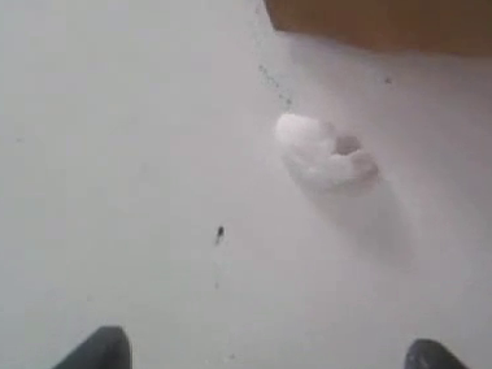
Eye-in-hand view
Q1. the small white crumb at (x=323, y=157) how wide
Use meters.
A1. 0.018 m.

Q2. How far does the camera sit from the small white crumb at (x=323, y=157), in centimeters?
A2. 17.9 cm.

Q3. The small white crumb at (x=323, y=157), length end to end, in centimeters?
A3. 3.0 cm.

